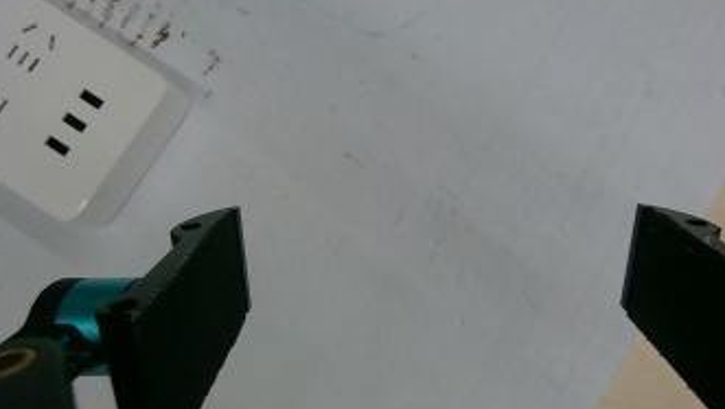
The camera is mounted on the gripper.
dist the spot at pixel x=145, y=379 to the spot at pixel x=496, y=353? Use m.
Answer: Approximately 0.215 metres.
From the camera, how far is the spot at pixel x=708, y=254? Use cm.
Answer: Estimated at 7.6 centimetres.
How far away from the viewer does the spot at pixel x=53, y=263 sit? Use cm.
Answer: Roughly 26.0 centimetres from the viewpoint.
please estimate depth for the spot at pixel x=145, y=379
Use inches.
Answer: The camera is 2.6 inches from the spot at pixel x=145, y=379.
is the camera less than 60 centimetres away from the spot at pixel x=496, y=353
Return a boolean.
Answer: true
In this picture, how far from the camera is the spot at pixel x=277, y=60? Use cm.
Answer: 26.8 centimetres.
